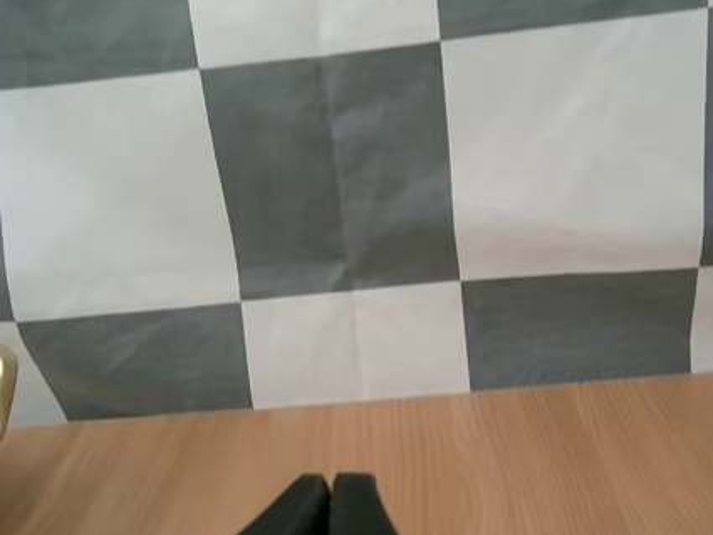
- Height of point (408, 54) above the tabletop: 22.4 cm
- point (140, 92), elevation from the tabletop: 21.7 cm
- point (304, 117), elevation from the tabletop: 19.2 cm
